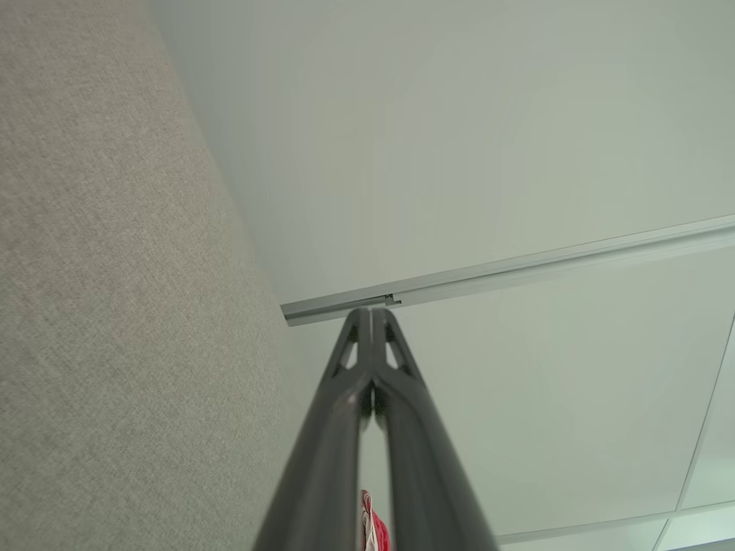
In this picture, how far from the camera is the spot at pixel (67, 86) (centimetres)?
21 centimetres

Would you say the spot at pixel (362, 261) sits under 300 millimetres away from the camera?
No

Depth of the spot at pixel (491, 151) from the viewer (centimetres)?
66 centimetres

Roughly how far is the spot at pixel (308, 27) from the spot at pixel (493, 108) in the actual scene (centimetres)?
32 centimetres

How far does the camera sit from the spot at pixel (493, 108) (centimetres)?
63 centimetres

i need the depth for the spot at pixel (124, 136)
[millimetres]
251 millimetres

